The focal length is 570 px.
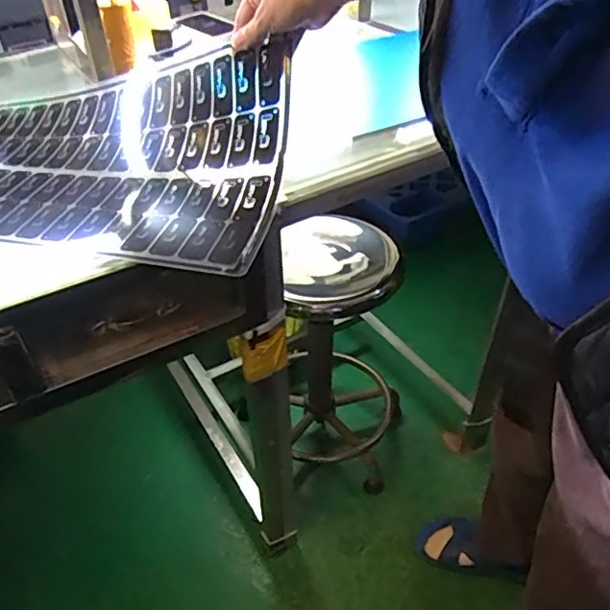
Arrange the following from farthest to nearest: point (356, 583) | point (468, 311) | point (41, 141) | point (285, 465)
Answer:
point (468, 311), point (356, 583), point (285, 465), point (41, 141)

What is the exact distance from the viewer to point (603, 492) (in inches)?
19.41

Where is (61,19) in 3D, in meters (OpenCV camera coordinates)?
(-0.489, -0.569, 1.149)

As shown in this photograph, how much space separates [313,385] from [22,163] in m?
0.756

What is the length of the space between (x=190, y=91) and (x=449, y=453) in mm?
975

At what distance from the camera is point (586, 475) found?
1.685 ft

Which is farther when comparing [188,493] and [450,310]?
[450,310]

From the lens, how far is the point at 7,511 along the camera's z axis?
3.509 ft

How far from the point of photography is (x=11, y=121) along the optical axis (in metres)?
0.813

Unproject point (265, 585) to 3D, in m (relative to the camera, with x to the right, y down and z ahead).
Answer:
(-0.078, 0.558, 1.078)

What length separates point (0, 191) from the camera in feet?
2.188

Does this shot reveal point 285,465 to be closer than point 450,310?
Yes

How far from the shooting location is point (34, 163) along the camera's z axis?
0.721m

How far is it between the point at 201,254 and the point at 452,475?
0.943 m

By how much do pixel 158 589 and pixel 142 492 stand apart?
0.699 feet

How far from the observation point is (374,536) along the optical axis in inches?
45.24

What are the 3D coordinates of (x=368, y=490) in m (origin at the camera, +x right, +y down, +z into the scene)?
(0.140, 0.416, 1.248)

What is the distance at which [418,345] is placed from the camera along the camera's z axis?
1740 millimetres

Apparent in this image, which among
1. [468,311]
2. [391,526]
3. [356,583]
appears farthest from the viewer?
[468,311]

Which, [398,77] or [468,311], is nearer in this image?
[398,77]

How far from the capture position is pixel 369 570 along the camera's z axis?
1.089m

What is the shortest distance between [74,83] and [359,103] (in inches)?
22.78

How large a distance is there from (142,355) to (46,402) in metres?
0.114
